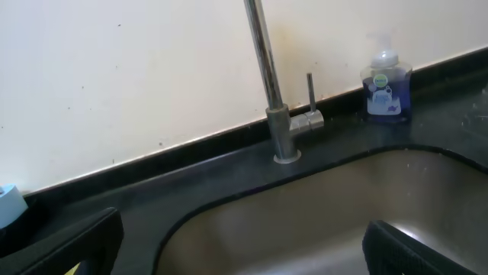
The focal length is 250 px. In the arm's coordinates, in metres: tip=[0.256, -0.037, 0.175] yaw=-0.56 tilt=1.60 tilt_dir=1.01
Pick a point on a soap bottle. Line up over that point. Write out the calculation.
Soap bottle: pixel (388, 88)
Spot straight below the gripper: below the picture
Gap right in the picture ~ 0.211 m
Gap up in the picture ~ 0.338 m
Picture right, in the arm's axes = (cos(yaw), sin(yaw)) = (cos(-0.56), sin(-0.56)) = (0.847, -0.531)
Picture up, in the arm's axes = (-sin(yaw), cos(yaw)) = (0.531, 0.847)
Move = gap right * picture right + gap up * picture up = 0.211 * (0.847, -0.531) + 0.338 * (0.531, 0.847) = (0.358, 0.174) m
Target = tip + move = (0.256, -0.037) + (0.358, 0.174) = (0.614, 0.137) m
Distance to move = sqrt(0.358**2 + 0.174**2) = 0.398 m
Lined up before moving (within 0.02 m)? 0.398 >= 0.02, so no
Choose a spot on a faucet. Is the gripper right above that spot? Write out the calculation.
Faucet: pixel (274, 100)
Spot straight below the gripper: below the picture
Gap right in the picture ~ 0.026 m
Gap up in the picture ~ 0.295 m
Picture right, in the arm's axes = (cos(yaw), sin(yaw)) = (cos(-0.56), sin(-0.56)) = (0.847, -0.531)
Picture up, in the arm's axes = (-sin(yaw), cos(yaw)) = (0.531, 0.847)
Move = gap right * picture right + gap up * picture up = 0.026 * (0.847, -0.531) + 0.295 * (0.531, 0.847) = (0.179, 0.236) m
Target = tip + move = (0.256, -0.037) + (0.179, 0.236) = (0.435, 0.199) m
Distance to move = sqrt(0.179**2 + 0.236**2) = 0.296 m
Lined up (within 0.02 m)? 0.296 >= 0.02, so no
